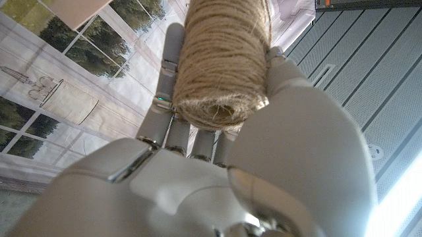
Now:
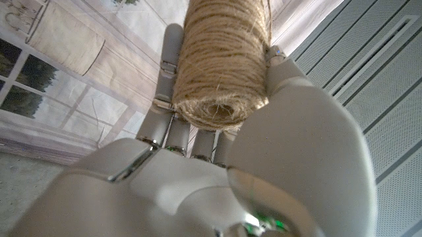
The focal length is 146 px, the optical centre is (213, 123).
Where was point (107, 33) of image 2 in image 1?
[100, 95]
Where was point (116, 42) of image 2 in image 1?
[106, 101]
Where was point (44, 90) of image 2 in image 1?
[46, 137]
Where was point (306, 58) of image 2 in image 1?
hidden
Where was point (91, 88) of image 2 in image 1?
[84, 133]
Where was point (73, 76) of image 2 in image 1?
[71, 126]
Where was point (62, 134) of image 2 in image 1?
[54, 169]
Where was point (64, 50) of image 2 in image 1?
[67, 109]
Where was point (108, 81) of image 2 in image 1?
[98, 127]
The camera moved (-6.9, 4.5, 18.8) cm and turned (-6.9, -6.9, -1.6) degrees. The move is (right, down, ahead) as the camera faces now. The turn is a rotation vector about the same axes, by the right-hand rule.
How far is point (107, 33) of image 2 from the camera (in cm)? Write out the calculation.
Match in image 1: (100, 95)
Lens distortion: small, but non-square pixels can throw off triangulation
Depth ≈ 37.4 cm
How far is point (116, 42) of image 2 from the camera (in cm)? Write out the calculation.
Match in image 1: (106, 101)
Lens distortion: small, but non-square pixels can throw off triangulation
Depth ≈ 39.2 cm
